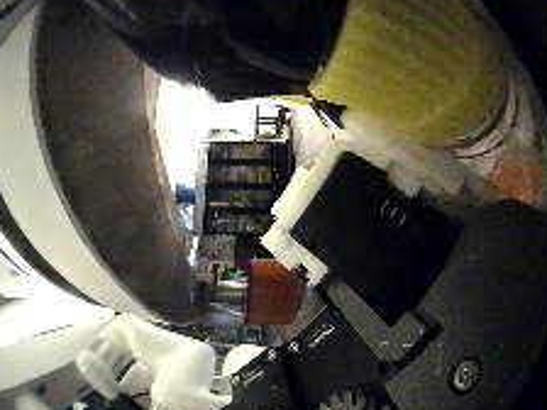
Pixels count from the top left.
camera-to-spot at (106, 272) distance	1359 mm
distance from the spot at (289, 289) to the spot at (184, 374)	2550 mm
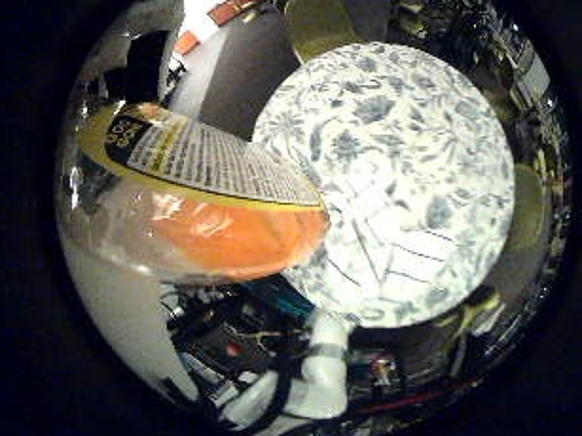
camera-to-spot at (256, 74) distance	1457 mm
distance from the spot at (270, 90) to the spot at (192, 112)	1378 mm
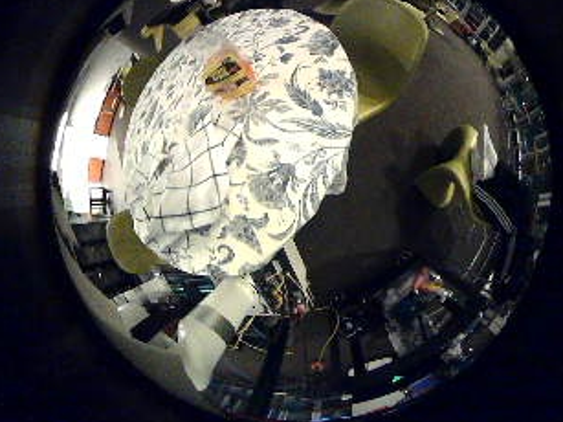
camera-to-spot at (248, 175) distance	241 mm
distance from the spot at (248, 175) to the spot at (244, 241)	124 mm
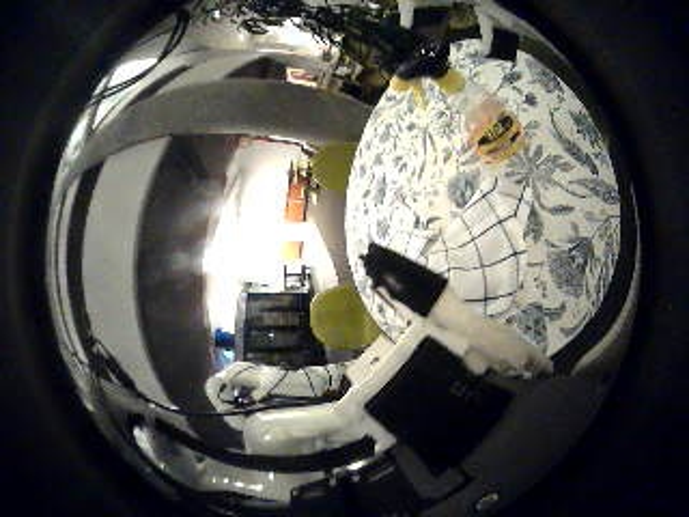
camera-to-spot at (291, 126) distance	1236 mm
distance from the spot at (343, 302) to the spot at (300, 380)	739 mm
